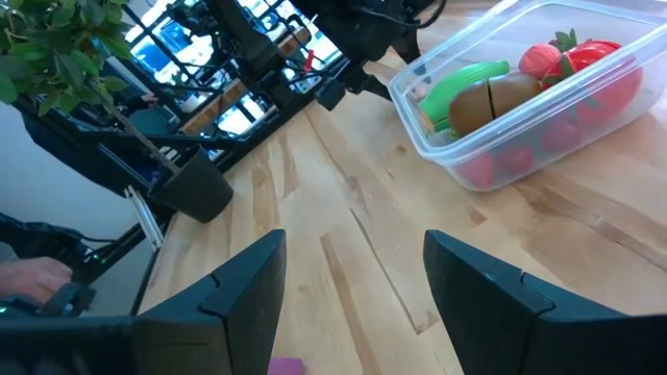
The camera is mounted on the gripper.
Input: Estimate the camera's range to the tomato @ <475, 170>. In inches, please. Digits only.
Output: 9.3
Input: Estimate the camera's range to the tupperware @ <538, 130>. In inches, please. Digits only.
Output: 8.5
Input: You're looking through the wrist camera. How would you move to aim straight at the tupperware @ <538, 130>? In inches, please. Digits only. Positive means right and down.
Output: (+4.7, -0.6)
